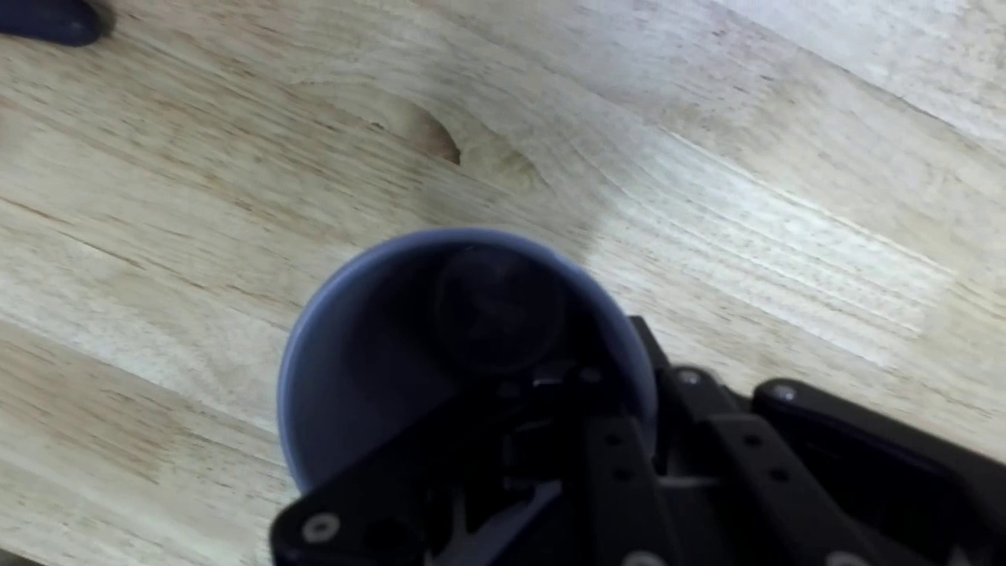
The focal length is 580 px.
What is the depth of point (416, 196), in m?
0.250
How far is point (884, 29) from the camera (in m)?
0.232
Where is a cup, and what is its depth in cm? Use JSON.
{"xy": [389, 344], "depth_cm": 20.8}
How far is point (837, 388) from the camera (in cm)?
26.7
